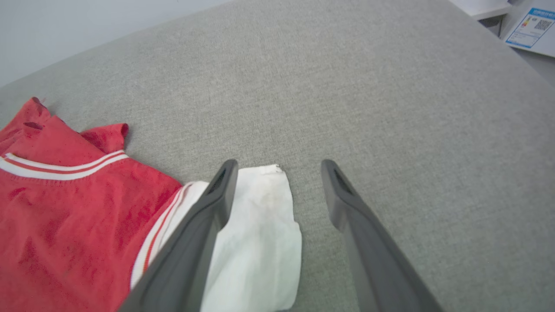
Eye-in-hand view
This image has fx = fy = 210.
What depth does the camera see the point at (72, 125) at, in inches? Just the number.
9.1
what depth is the point at (266, 286) at
Answer in inches. Just the number.
5.0
In this photo, does the point at (253, 60) lie less than 4 in from the point the shot was taken from?
no
Say how far the point at (176, 176) is from the point at (221, 47). Answer in inches. Just the number.
6.5
